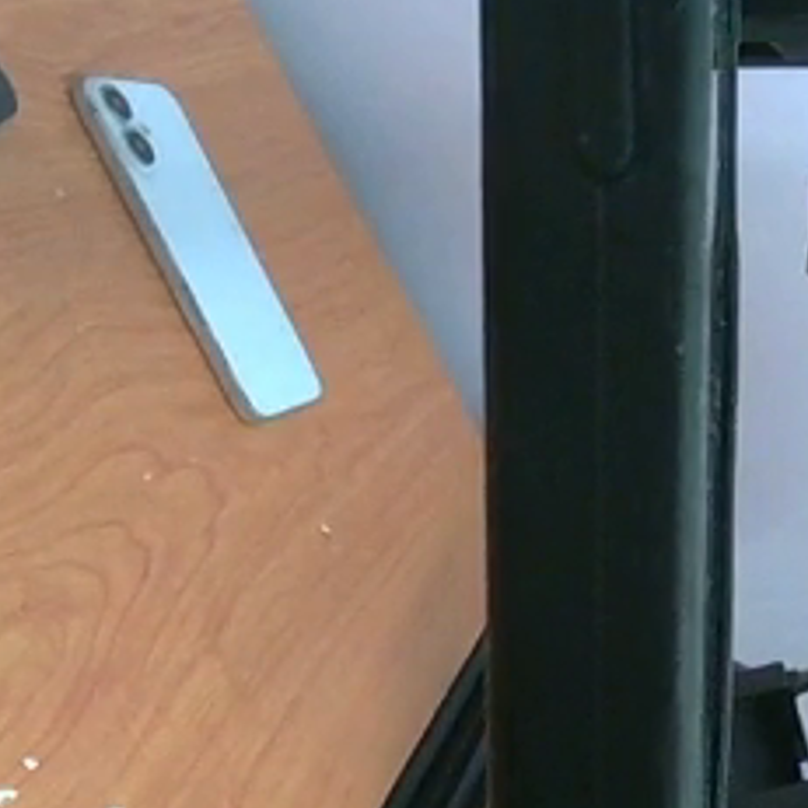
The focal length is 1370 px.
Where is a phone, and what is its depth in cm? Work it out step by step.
Location: (134, 120)
Edge pixels: (113, 78), (286, 409)
Size in the image = sqrt((286 - 113)^2 + (409 - 78)^2) = 373 px
Actual size: about 14.4 cm
Distance from the camera = focal length * actual size / size in the image = 1370 * 14.4 / 373 = 52.9 cm
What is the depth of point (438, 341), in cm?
79.7
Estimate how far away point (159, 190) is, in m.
0.537
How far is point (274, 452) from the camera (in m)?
0.557
